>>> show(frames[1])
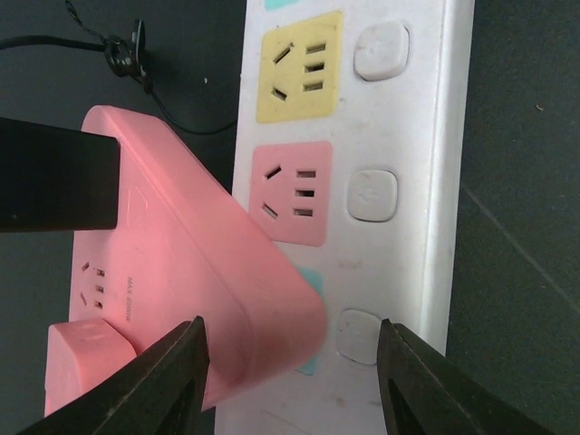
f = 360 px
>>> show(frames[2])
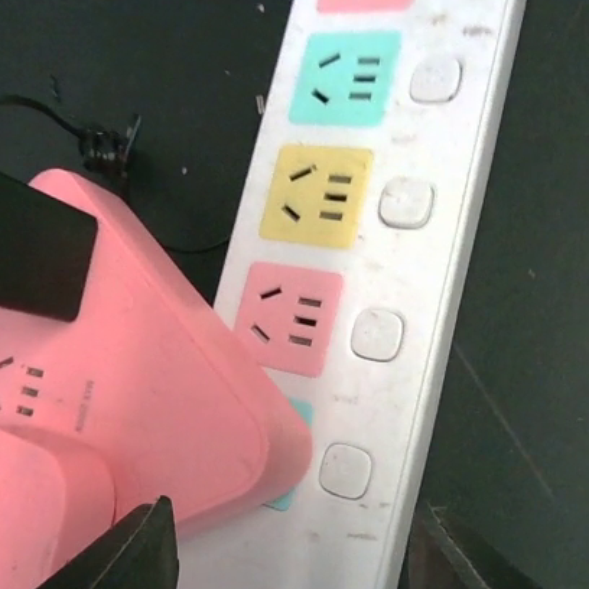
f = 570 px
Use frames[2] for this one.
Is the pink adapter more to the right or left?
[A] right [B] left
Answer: B
